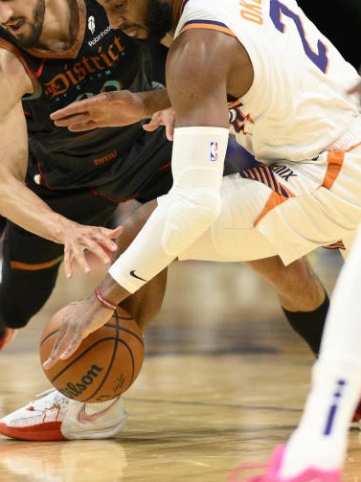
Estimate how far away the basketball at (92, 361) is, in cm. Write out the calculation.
Edges: (39, 353), (144, 353)
Real size ≈ 31.1 cm
Size in pixels = 144 − 39 = 105 px
Focal length ≈ 2430 px
Depth = focal length × real size / size in pixels = 2430 × 31.1 / 105 = 719.7 cm
